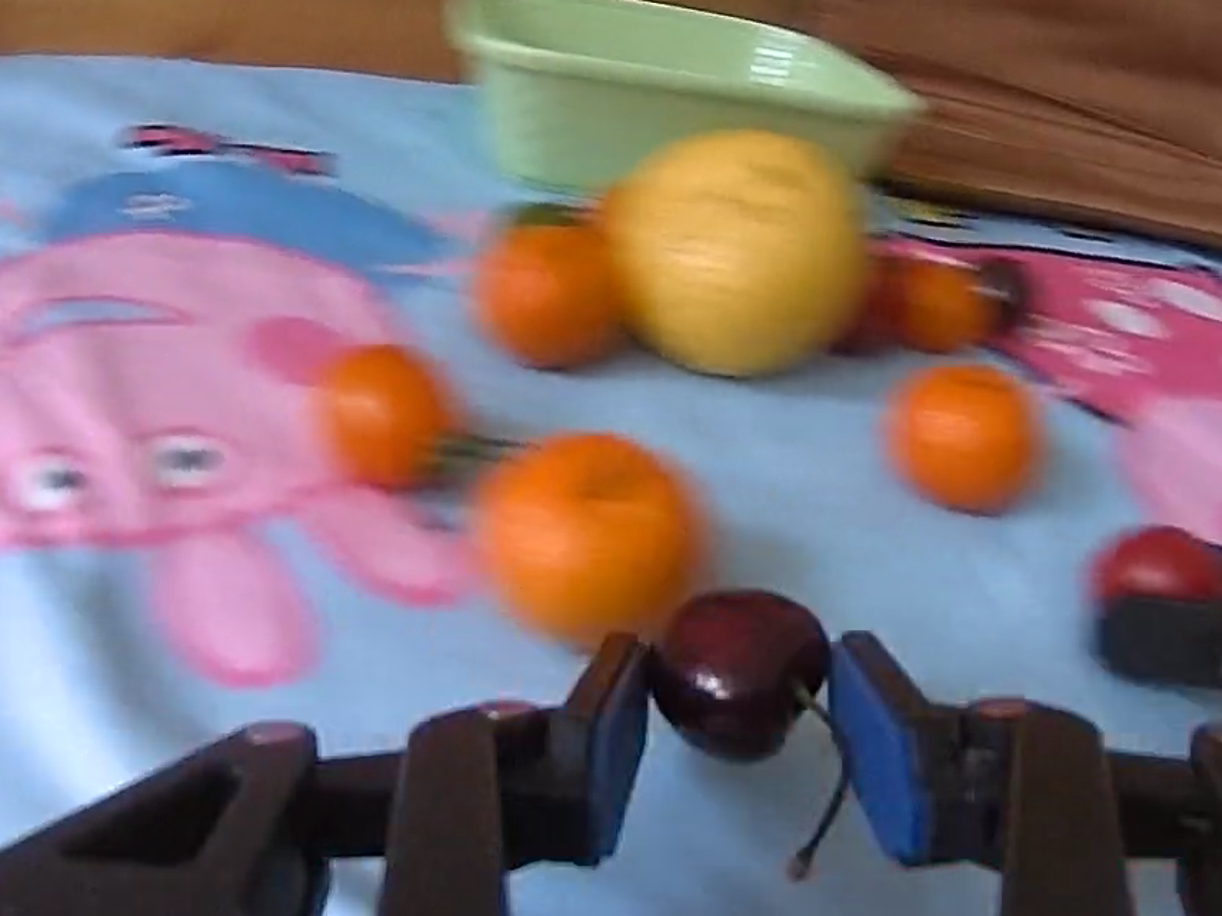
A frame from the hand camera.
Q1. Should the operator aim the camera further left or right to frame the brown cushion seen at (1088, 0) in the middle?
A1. right

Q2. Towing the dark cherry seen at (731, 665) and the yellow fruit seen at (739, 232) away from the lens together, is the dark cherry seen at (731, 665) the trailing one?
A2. yes

